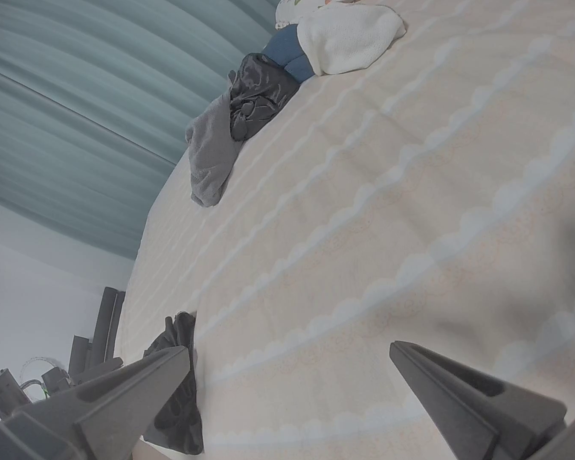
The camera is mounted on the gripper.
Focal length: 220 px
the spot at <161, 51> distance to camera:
105 cm
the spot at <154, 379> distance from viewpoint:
6 cm
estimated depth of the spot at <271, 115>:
41 cm
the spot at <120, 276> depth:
225 cm
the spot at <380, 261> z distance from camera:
15 cm
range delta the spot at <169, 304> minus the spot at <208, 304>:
14 cm
